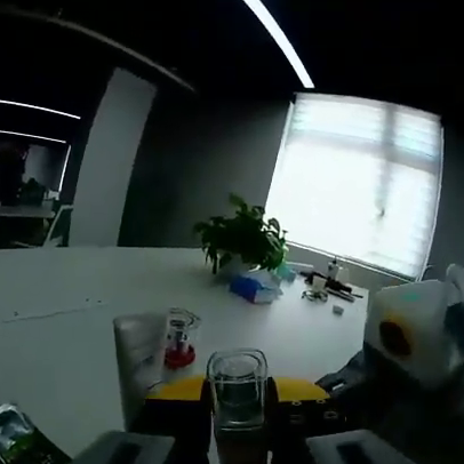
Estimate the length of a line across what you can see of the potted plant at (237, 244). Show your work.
Physical size ~ 30.2 cm
Endpoints: (212, 266), (265, 221)
Size in the image = sqrt((265 - 212)**2 + (266 - 221)**2) = 70 px
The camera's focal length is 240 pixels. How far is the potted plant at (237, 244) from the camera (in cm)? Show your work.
Distance = focal length * physical size / size in the image = 240 * 30.2 / 70 = 103.5 cm
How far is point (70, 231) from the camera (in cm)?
231.8
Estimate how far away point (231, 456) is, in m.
0.099
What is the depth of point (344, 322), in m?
0.830
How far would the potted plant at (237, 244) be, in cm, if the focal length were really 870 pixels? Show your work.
Distance = focal length * physical size / size in the image = 870 * 30.2 / 70 = 375.3 cm
